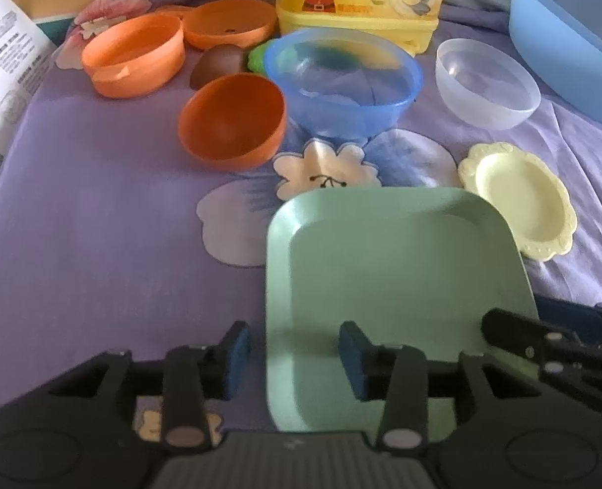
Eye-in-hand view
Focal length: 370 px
Comparing the surface at (317, 307) with the surface at (565, 39), the nearer to the camera is the surface at (317, 307).
In the real scene, the square green plate at pixel (388, 280) and the surface at (153, 428) are separated by 138 mm, point to point.
Of the surface at (288, 31) and the square green plate at pixel (388, 280), the more remote from the camera is the surface at (288, 31).
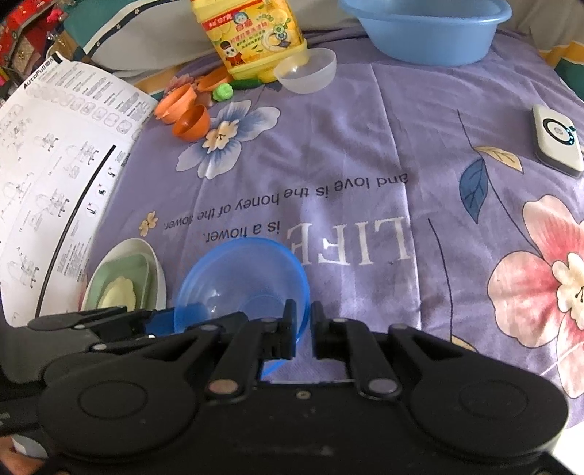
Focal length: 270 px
Comparing the surface at (442, 73) with the surface at (248, 37), the nearer to the camera is the surface at (442, 73).
In the real scene, the surface at (143, 283) and the surface at (519, 155) are separated by 419 mm, point to point.
Of the surface at (322, 152) and the yellow bottle at pixel (252, 37), the more remote from the camera is the yellow bottle at pixel (252, 37).
